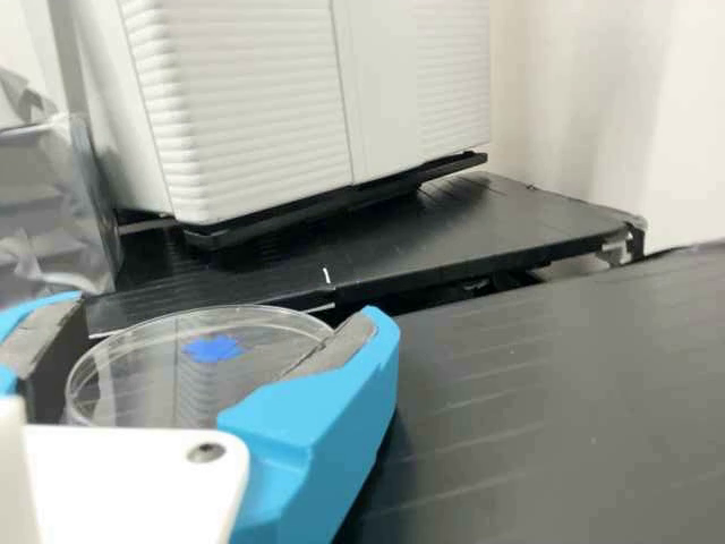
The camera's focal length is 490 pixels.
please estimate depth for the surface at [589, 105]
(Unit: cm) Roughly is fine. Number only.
41

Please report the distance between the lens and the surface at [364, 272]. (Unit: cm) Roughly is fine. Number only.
31

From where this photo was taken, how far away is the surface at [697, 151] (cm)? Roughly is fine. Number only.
34

